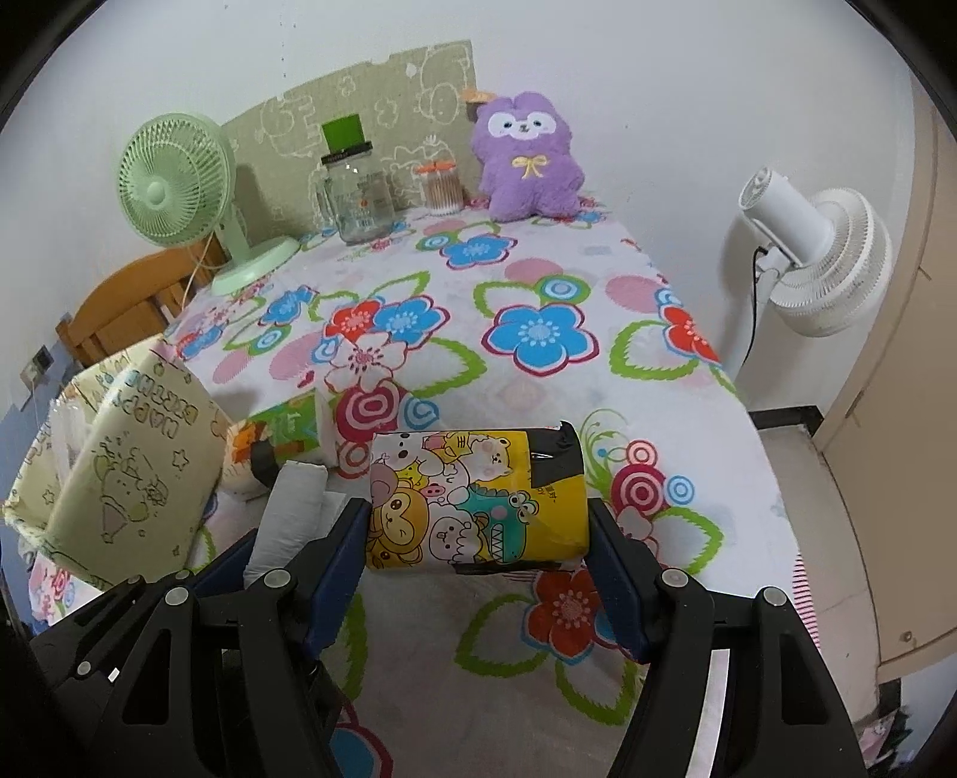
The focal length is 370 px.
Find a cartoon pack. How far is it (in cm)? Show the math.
Position in the image: (476, 500)
Endpoints: (372, 505), (586, 494)
Apparent span = sqrt((586 - 372)^2 + (505 - 494)^2) = 214 px
Actual span ≈ 6.8 cm
Depth = focal length * actual span / apparent span = 370 * 6.8 / 214 = 11.8 cm
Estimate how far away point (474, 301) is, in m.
0.302
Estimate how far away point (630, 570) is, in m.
0.078
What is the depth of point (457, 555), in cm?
10.4
